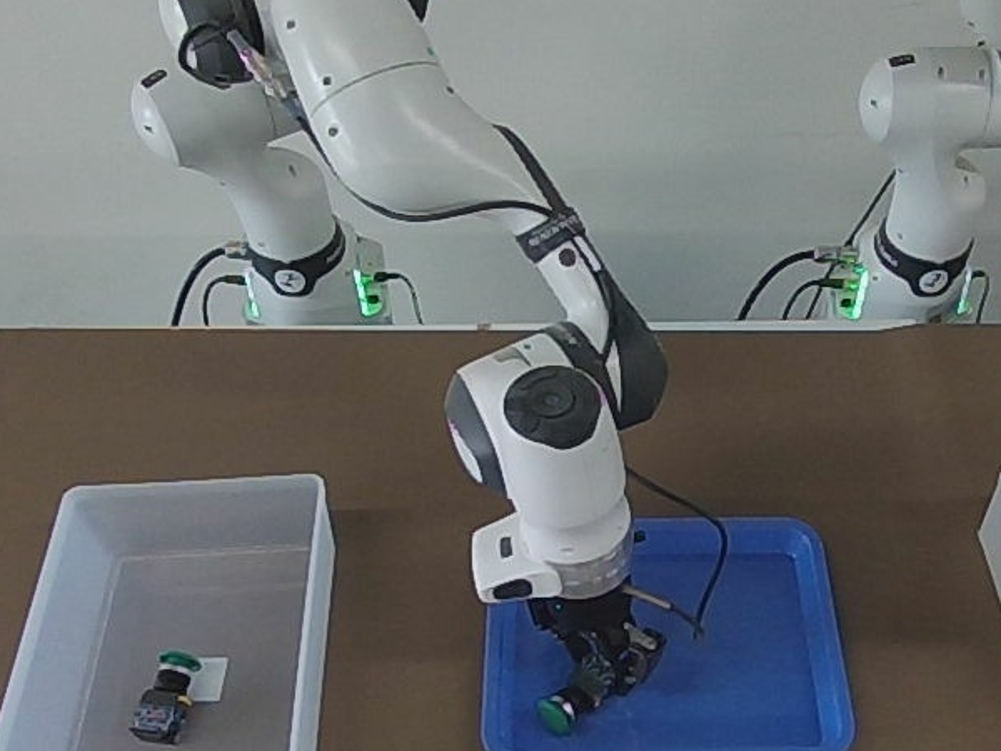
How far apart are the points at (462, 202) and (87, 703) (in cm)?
57.1
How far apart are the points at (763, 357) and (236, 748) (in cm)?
72.1
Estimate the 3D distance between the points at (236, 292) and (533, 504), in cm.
82.2
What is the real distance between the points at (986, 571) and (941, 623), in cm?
7.7
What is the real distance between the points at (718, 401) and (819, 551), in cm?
24.1
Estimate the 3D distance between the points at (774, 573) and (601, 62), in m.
1.001
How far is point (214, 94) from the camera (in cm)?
106.4
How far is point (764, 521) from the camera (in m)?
1.055
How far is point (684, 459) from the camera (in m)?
1.132
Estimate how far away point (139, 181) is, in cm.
176.7
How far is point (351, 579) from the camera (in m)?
1.027
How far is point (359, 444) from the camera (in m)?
1.134
